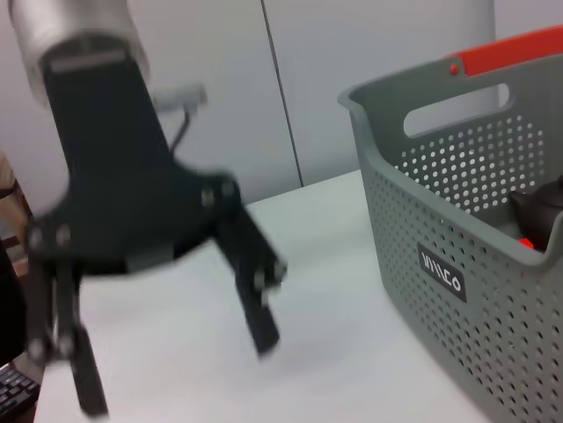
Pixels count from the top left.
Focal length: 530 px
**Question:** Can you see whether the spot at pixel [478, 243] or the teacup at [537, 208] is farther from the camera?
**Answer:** The teacup at [537, 208]

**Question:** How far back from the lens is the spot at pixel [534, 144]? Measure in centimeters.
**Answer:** About 53.2 cm

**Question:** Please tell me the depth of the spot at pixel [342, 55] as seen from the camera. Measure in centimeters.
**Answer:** About 78.2 cm

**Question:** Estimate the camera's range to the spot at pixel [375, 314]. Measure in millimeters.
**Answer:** About 484 mm

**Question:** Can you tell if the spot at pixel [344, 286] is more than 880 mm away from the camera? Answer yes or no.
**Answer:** No

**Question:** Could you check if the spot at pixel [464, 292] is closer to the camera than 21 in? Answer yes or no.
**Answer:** Yes

